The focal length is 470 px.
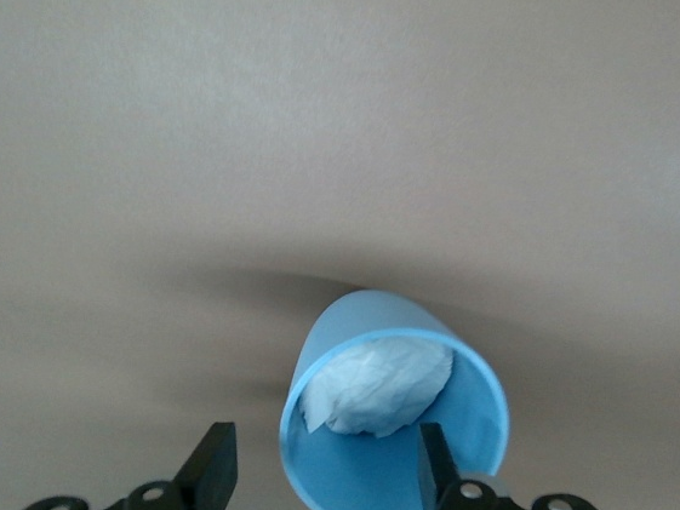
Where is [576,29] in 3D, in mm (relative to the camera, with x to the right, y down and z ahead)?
(118, -113, 232)

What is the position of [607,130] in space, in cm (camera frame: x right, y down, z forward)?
(14.0, -6.5, 24.1)

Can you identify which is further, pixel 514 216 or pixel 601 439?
pixel 601 439

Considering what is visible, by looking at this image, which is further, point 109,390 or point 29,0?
point 109,390

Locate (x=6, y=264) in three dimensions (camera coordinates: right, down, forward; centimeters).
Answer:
(-17.0, 0.5, 24.3)

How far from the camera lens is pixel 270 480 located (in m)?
0.269

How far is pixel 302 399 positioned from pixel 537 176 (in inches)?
6.47

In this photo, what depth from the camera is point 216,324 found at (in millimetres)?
252

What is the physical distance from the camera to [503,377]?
264mm

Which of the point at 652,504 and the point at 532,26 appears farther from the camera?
the point at 652,504

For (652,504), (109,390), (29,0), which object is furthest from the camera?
(652,504)

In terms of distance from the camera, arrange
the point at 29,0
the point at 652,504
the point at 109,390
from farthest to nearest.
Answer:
the point at 652,504 → the point at 109,390 → the point at 29,0

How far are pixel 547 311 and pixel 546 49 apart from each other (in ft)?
0.453

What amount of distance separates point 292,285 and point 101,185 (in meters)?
0.107

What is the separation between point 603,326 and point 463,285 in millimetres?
86

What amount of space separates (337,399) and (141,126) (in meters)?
0.161

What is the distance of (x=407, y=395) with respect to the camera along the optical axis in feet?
0.693

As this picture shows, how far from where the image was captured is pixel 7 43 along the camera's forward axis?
0.225 metres

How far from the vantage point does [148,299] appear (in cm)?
24.8

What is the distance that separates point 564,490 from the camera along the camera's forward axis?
0.917 feet

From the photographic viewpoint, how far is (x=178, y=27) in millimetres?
226

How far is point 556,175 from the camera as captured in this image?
24.4cm

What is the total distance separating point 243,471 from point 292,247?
134 mm
